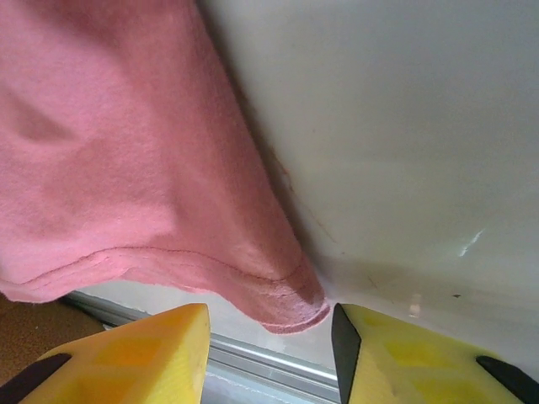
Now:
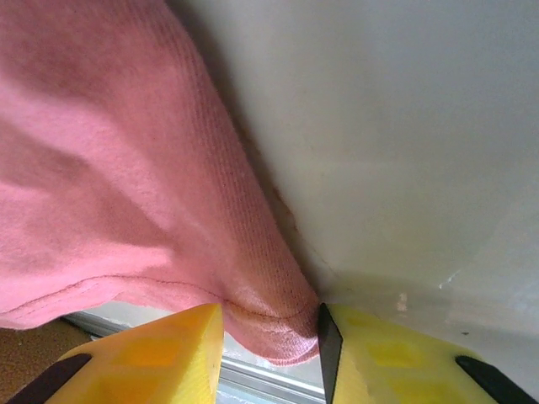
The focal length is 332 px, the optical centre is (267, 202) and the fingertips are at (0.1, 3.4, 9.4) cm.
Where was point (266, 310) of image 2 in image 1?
[260, 271]
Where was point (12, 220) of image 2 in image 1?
[30, 182]
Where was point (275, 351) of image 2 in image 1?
[272, 315]
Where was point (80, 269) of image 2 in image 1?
[92, 235]
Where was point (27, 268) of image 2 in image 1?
[43, 233]
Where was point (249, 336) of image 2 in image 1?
[247, 299]
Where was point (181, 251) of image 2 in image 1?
[183, 213]
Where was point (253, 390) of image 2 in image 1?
[260, 378]
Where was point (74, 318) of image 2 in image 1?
[87, 305]
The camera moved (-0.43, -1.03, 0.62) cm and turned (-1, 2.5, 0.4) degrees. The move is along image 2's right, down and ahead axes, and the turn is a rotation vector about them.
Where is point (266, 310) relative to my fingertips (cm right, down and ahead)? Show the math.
Same point in image 1: (260, 271)
Lens distortion: small
Without the rotation = (260, 271) rotated by (1, -2.5, -0.4) degrees = (246, 265)
Disparity in y = 265 - 310 = -45 px
Pixels from centre = 265 - 202 = 63 px
Depth = (focal length × move down - pixels from centre × move ahead) / disparity = (332 × (-1.03) - 63 × 0.62) / (-45) = (-341.96 - 39.06) / (-45) = -381.02 / (-45) = 8.5 cm
Right of the camera = (x - centre x) × depth / focal length = (266 - 267) × 8.5 / 332 = 0.0 cm
Down from the camera = (y - centre y) × depth / focal length = (310 - 202) × 8.5 / 332 = 2.8 cm
Offset = (right, down, depth) - fingertips = (0.0, 2.8, 8.5) - (0.1, 3.4, 9.4) = (-0.1, -0.6, -0.9) cm
Would closing now pinch that exact spot? yes
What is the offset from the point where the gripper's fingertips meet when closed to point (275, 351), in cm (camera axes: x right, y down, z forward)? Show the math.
Same point in image 1: (272, 315)
Lens distortion: small
Without the rotation = (272, 315) rotated by (1, -2.5, -0.4) degrees = (258, 309)
Disparity in y = 309 - 351 = -42 px
Pixels from centre = 309 - 202 = 107 px
Depth = (focal length × move down - pixels from centre × move ahead) / disparity = (332 × (-1.03) - 107 × 0.62) / (-42) = (-341.96 - 66.34) / (-42) = -408.3 / (-42) = 9.7 cm
Right of the camera = (x - centre x) × depth / focal length = (275 - 267) × 9.7 / 332 = 0.2 cm
Down from the camera = (y - centre y) × depth / focal length = (351 - 202) × 9.7 / 332 = 4.4 cm
Offset = (right, down, depth) - fingertips = (0.2, 4.4, 9.7) - (0.1, 3.4, 9.4) = (0.1, 1.0, 0.3) cm
Would closing now pinch that exact spot? maybe
